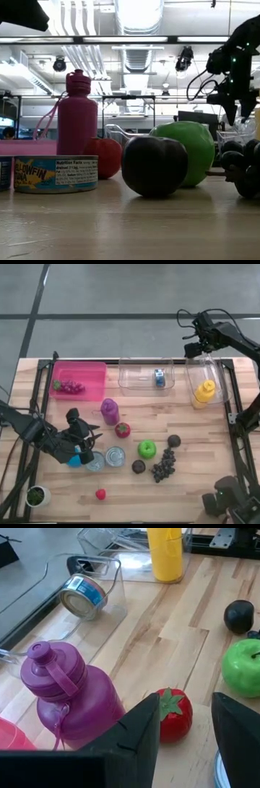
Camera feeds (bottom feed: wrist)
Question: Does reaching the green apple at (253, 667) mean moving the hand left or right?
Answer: I'd say right.

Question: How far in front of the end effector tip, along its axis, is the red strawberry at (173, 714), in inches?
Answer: About 5.5 in along the axis.

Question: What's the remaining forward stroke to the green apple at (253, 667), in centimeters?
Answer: Looks like 17.8 cm.

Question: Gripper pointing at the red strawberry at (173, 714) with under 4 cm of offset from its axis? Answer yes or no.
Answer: no

